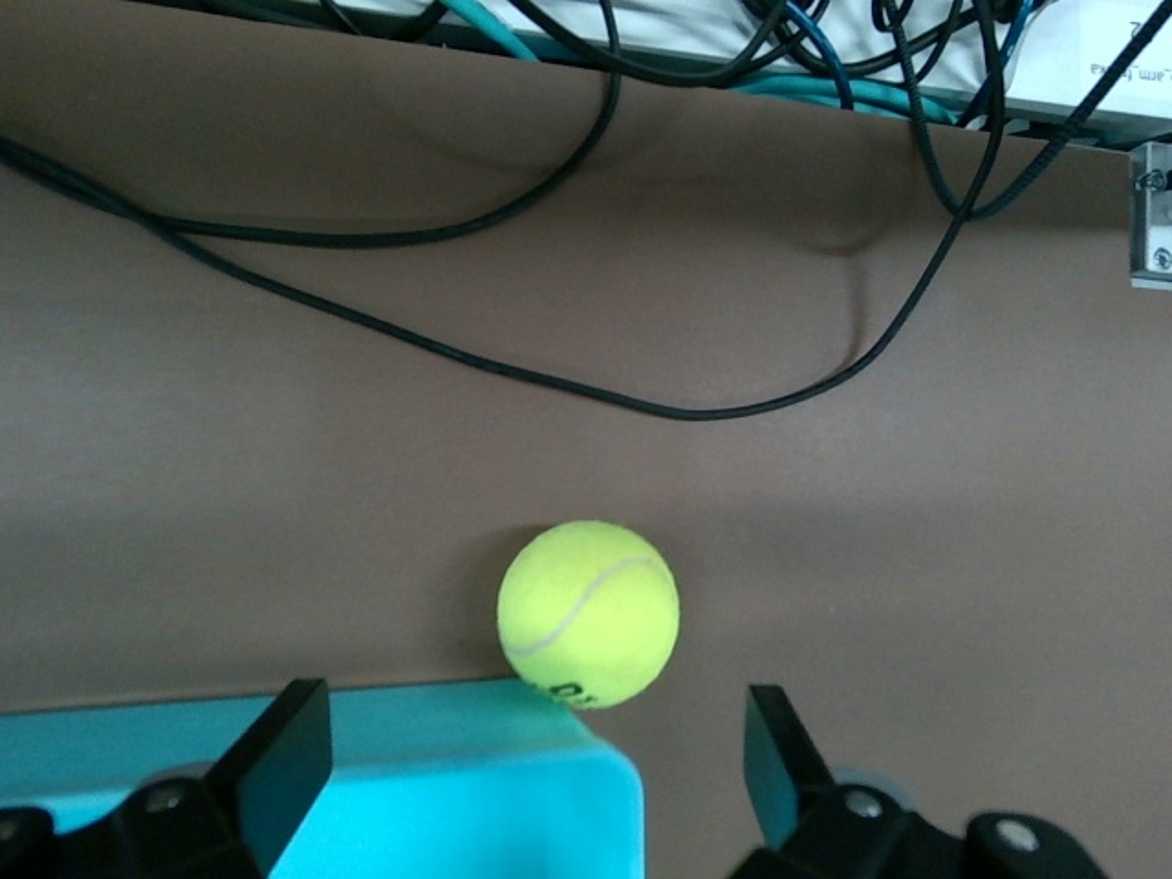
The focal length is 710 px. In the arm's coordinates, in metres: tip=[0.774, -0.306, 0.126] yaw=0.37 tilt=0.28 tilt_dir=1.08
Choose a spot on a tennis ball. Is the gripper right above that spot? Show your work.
Tennis ball: pixel (588, 605)
Spot straight below the gripper: (504, 628)
Gap right in the image ~ 0.026 m
Gap up in the image ~ 0.009 m
Image right, in the arm's axes = (cos(yaw), sin(yaw)) = (cos(0.37), sin(0.37)) = (0.932, 0.362)
Image up, in the arm's axes = (-sin(yaw), cos(yaw)) = (-0.362, 0.932)
Move = gap right * image right + gap up * image up = 0.026 * (0.932, 0.362) + 0.009 * (-0.362, 0.932) = (0.021, 0.018) m
Goal = tip + move = (0.774, -0.306) + (0.021, 0.018) = (0.795, -0.288) m
Length of the move = sqrt(0.021**2 + 0.018**2) = 0.028 m
Lined up (within 0.02 m)? 0.028 >= 0.02, so no
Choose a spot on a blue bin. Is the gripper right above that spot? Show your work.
Blue bin: pixel (396, 810)
Spot straight below the gripper: (504, 628)
Gap right in the image ~ -0.039 m
Gap up in the image ~ -0.074 m
Image right, in the arm's axes = (cos(yaw), sin(yaw)) = (cos(0.37), sin(0.37)) = (0.932, 0.362)
Image up, in the arm's axes = (-sin(yaw), cos(yaw)) = (-0.362, 0.932)
Move = gap right * image right + gap up * image up = -0.039 * (0.932, 0.362) + (-0.074) * (-0.362, 0.932) = (-0.010, -0.083) m
Goal = tip + move = (0.774, -0.306) + (-0.010, -0.083) = (0.764, -0.389) m
Length of the move = sqrt((-0.010)**2 + (-0.083)**2) = 0.084 m
Lined up (within 0.02 m)? 0.084 >= 0.02, so no
